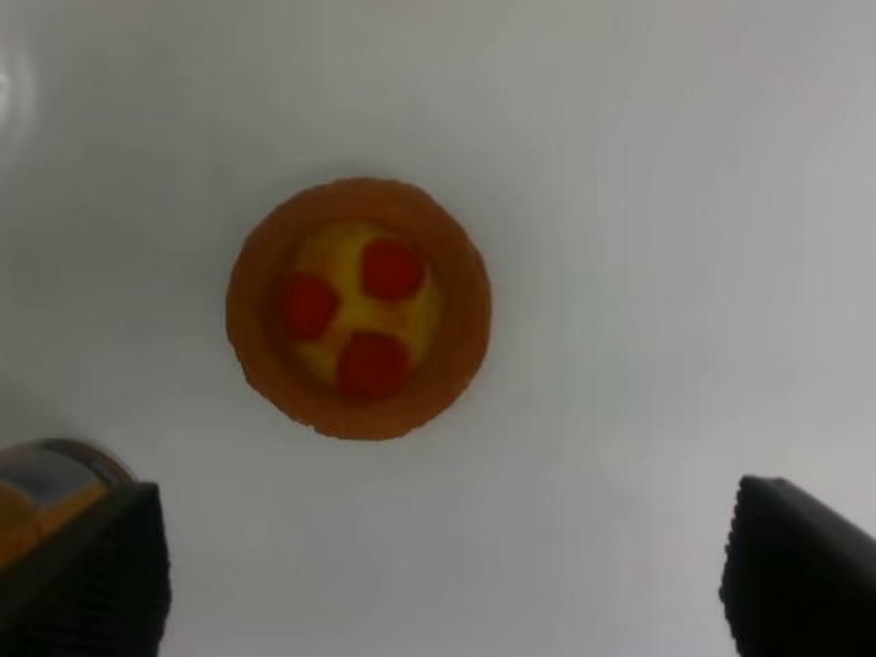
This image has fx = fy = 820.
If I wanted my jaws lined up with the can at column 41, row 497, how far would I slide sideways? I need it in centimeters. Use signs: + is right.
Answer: -10.9
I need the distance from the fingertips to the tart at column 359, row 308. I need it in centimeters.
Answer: 11.4
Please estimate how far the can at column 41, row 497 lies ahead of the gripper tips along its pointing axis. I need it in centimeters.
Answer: 8.9
